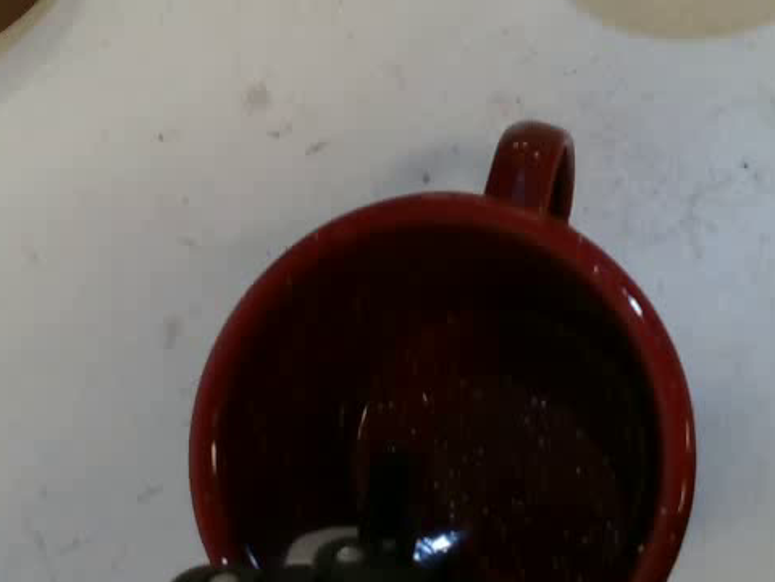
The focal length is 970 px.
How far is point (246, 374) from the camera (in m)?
0.204
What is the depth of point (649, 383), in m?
0.183
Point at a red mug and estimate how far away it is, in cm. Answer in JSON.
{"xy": [452, 327], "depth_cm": 27.4}
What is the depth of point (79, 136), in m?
0.317
